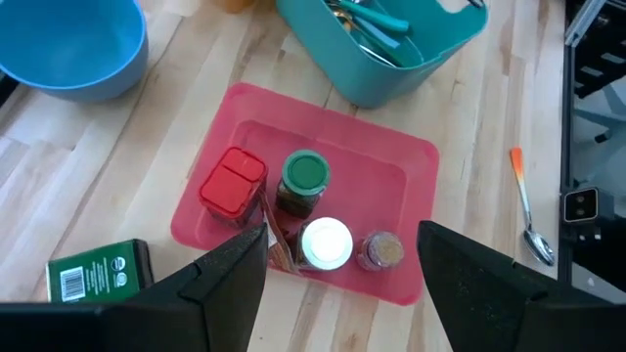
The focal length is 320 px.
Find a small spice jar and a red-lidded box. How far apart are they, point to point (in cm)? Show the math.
Small spice jar: at (379, 250), depth: about 32.9 cm
Red-lidded box: at (233, 185), depth: about 29.9 cm
Gap across the image: about 15.9 cm
Depth gap = 32.9 - 29.9 = 3.0 cm
Distance = sqrt(gap across the image^2 + depth gap^2) = sqrt(15.9^2 + 3.0^2) = 16.2 cm
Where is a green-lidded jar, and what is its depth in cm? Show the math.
Pixel: (303, 184)
Edge pixels: (281, 176), (323, 190)
Size in pixels = sqrt((323 - 281)^2 + (190 - 176)^2) = 44 px
True size: about 3.9 cm
Depth = focal length * true size / size in pixels = 320 * 3.9 / 44 = 28.4 cm
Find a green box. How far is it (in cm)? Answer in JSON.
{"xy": [101, 275], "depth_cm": 30.5}
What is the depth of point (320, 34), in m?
0.389
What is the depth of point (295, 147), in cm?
41.1
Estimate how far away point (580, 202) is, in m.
0.417
